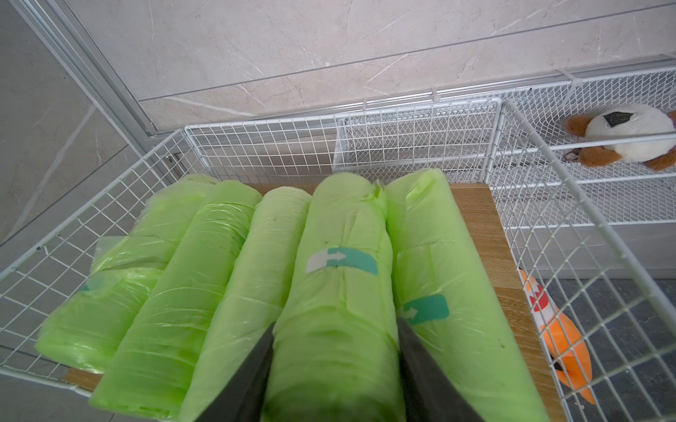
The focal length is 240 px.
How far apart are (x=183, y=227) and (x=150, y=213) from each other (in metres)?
0.03

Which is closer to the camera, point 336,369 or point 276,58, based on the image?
point 336,369

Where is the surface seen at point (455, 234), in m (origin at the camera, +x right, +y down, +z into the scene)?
(0.061, 0.016, 0.122)

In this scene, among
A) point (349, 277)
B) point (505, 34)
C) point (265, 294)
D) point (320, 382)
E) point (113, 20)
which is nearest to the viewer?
point (320, 382)

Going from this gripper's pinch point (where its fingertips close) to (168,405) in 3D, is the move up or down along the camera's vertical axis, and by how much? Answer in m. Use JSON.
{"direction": "down", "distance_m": 0.032}

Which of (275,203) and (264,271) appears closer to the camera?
(264,271)

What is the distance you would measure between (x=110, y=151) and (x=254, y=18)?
0.983ft

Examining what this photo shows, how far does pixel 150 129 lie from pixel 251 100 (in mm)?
194

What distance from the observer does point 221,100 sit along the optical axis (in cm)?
36.3

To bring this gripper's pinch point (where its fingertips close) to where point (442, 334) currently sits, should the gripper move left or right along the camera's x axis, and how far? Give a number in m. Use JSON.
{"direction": "right", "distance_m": 0.040}

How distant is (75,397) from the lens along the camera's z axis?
12.39 inches

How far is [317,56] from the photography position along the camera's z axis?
309 mm

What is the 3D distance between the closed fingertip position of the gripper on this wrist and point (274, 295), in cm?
4.0

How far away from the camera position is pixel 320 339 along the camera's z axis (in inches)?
2.79

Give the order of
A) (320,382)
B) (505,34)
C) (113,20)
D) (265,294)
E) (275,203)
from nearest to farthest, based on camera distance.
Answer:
(320,382)
(265,294)
(275,203)
(505,34)
(113,20)

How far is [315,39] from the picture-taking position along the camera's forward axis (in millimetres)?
298

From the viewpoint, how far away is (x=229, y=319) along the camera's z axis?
0.11 meters

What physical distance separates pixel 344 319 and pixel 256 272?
6.9 cm

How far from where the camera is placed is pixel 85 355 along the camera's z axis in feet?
0.41

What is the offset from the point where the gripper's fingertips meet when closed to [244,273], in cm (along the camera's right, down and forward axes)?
(-5.1, -1.4, 3.3)

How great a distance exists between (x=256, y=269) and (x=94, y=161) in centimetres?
39.5

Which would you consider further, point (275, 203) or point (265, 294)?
point (275, 203)

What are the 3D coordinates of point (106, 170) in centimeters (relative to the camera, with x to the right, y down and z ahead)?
(-35.6, -4.5, 36.4)

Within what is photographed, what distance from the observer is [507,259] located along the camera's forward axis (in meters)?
0.16

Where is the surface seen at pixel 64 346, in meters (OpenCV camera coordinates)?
(-0.141, 0.070, 0.122)

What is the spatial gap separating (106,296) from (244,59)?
11.73 inches

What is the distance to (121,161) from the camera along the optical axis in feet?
1.26
